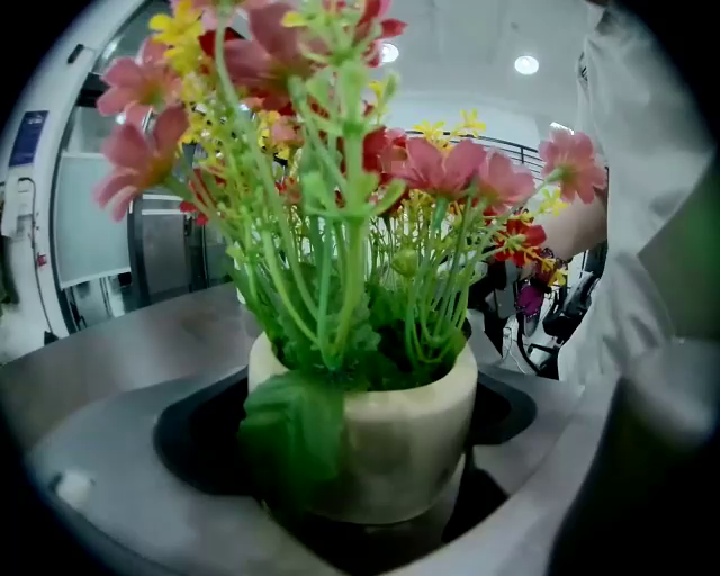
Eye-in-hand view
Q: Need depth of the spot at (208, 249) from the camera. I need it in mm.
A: It's about 1867 millimetres away.
